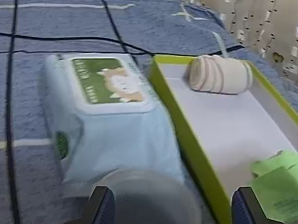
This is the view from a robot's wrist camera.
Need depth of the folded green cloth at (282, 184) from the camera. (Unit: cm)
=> Approximately 28.8 centimetres
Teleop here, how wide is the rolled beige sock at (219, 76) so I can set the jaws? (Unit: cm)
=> Approximately 4.7 centimetres
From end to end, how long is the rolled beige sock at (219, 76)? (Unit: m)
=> Approximately 0.085 metres
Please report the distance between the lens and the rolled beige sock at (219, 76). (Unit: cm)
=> Approximately 37.7 centimetres
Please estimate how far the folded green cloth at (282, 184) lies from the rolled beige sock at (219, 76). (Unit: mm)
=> Approximately 155 millimetres
